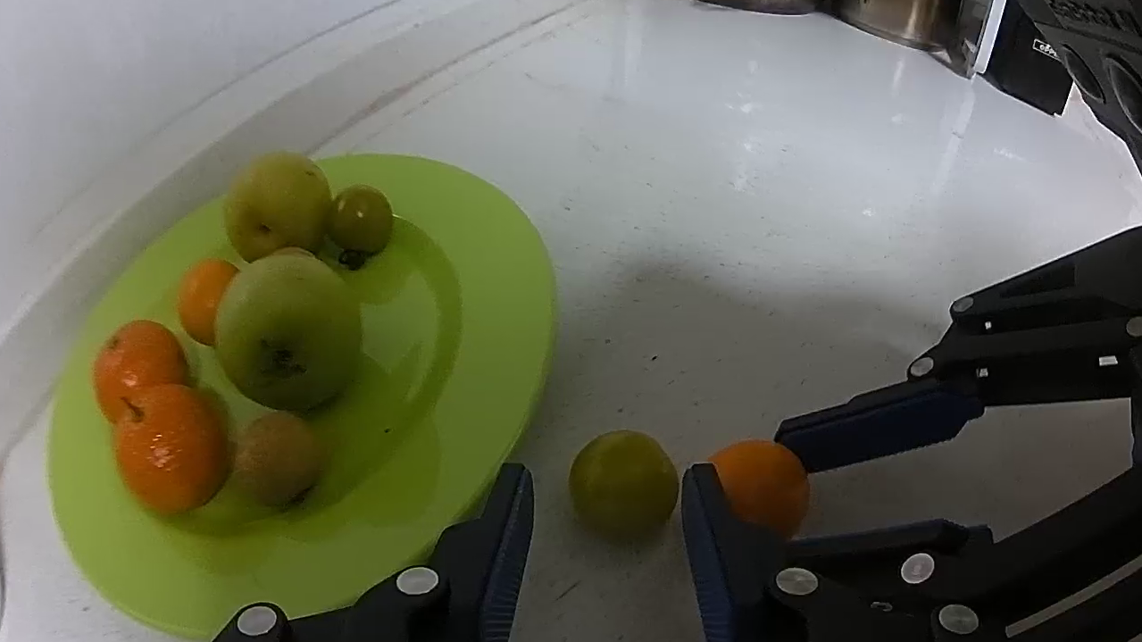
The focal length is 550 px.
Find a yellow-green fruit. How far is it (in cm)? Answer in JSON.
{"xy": [622, 472], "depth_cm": 13.6}
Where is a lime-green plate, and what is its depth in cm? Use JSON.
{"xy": [459, 299], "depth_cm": 19.3}
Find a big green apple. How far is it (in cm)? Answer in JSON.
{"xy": [290, 319], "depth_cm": 13.9}
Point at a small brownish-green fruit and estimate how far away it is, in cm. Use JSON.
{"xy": [280, 452], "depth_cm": 13.3}
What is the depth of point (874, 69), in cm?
40.7
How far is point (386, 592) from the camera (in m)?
0.073
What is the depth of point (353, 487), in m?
0.146
